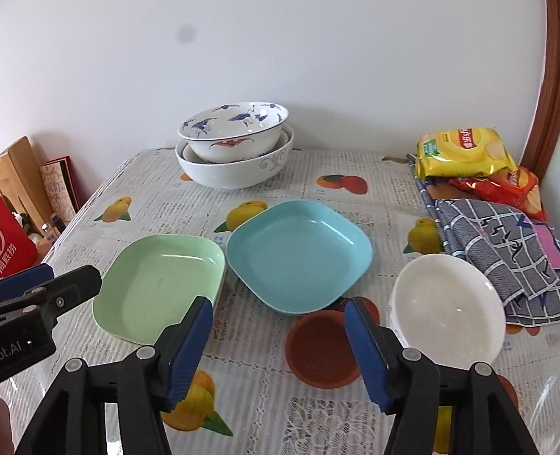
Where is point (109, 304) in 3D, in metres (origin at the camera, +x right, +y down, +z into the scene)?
(-0.189, 0.084, 0.235)

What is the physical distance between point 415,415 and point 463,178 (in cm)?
45.3

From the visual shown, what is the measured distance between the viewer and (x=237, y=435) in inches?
6.50

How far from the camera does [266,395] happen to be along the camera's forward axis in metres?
0.193

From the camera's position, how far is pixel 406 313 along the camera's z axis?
0.715 feet

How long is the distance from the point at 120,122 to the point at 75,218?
0.281 meters

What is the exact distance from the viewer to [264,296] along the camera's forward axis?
258 millimetres

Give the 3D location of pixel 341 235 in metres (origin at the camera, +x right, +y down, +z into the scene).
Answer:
(0.075, 0.010, 0.311)

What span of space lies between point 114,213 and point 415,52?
619 mm

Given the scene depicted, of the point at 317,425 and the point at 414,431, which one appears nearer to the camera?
the point at 414,431

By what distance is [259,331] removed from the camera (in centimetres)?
24.0

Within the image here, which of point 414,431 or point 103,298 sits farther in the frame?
point 103,298

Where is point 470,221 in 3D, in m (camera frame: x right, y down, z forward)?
(0.240, -0.010, 0.266)

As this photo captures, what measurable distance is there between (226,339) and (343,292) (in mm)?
122

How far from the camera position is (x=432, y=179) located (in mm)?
405

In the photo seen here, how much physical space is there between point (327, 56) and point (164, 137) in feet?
1.305

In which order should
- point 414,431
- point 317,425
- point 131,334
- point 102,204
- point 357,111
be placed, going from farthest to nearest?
1. point 357,111
2. point 102,204
3. point 131,334
4. point 317,425
5. point 414,431

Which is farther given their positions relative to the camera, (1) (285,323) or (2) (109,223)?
(2) (109,223)

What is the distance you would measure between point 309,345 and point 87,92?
0.744m

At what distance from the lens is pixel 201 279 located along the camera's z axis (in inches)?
10.79

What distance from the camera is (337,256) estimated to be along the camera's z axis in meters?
0.295

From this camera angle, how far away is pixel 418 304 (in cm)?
22.6

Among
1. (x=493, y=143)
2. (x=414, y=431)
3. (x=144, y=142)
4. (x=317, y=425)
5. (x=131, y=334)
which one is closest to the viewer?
(x=414, y=431)
